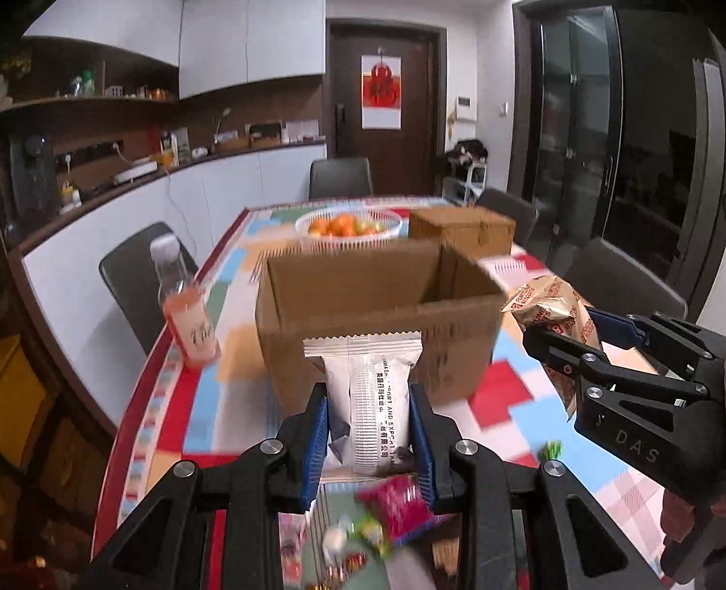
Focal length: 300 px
(1) Is the spot at pixel <428, 392> nearer the camera than the spot at pixel <384, 390>, or is it the reverse? Answer in a sentence.
Solution: Comparing the spot at pixel <428, 392> with the spot at pixel <384, 390>, the nearer to the camera is the spot at pixel <384, 390>.
(2) Please give distance of the spot at pixel <454, 153> from the spot at pixel <281, 161>. Answer in a sentence.
Solution: The distance from the spot at pixel <454, 153> to the spot at pixel <281, 161> is 1.349 meters.
(3) Find which of the spot at pixel <281, 161> and the spot at pixel <454, 153> lies farther from the camera. Answer in a sentence.
Solution: Comparing the spot at pixel <281, 161> with the spot at pixel <454, 153>, the object at greater depth is the spot at pixel <454, 153>.
(4) Quick one: depth of the spot at pixel <492, 487>? Answer in a sentence.
Solution: The camera is separated from the spot at pixel <492, 487> by 0.052 meters.
(5) How far from the spot at pixel <382, 110> is the spot at pixel <486, 200>? Answer in a sentence.
Solution: The actual distance between the spot at pixel <486, 200> and the spot at pixel <382, 110> is close to 1.670 meters.
(6) Estimate how far from the lens the spot at pixel <486, 200> is. Answer in a sentence.
Solution: Looking through the camera, the spot at pixel <486, 200> is about 1.030 meters away.
(7) Any idea how far the spot at pixel <492, 487> is from the spot at pixel <384, 390>? Answer in a sentence.
Solution: As the crow flies, the spot at pixel <492, 487> to the spot at pixel <384, 390> is 0.053 meters.
